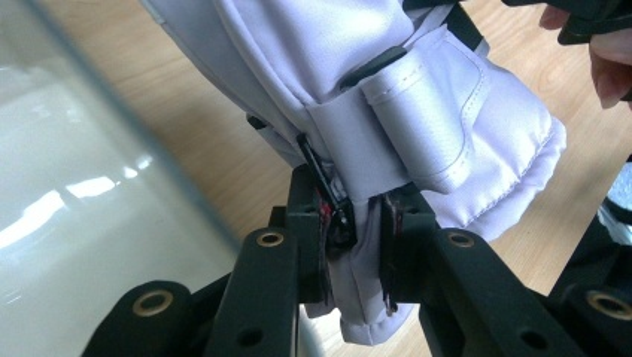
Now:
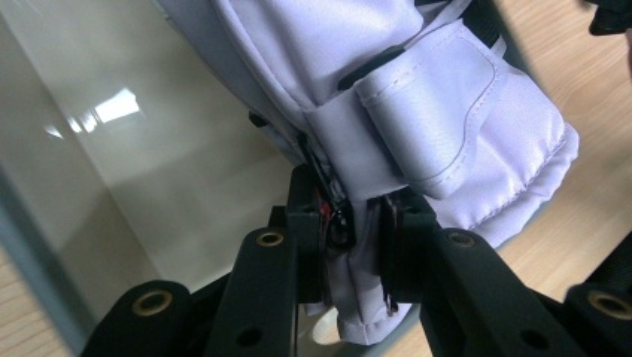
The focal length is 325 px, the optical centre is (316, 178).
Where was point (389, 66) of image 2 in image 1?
moved
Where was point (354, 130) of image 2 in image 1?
moved
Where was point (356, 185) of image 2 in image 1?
moved
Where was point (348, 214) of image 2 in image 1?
moved
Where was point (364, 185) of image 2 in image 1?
moved
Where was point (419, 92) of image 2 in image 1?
moved
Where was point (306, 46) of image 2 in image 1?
moved
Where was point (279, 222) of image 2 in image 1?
on the gripper
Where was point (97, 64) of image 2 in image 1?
out of view
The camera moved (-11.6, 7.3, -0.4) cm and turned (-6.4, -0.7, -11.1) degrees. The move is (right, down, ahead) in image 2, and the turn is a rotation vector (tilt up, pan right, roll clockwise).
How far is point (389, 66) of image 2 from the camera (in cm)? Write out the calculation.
Same point in image 1: it moved, so can't triangulate
Depth by eye ≈ 7.1 cm
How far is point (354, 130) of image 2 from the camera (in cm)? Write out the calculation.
Same point in image 1: it moved, so can't triangulate
Depth by eye ≈ 7.7 cm
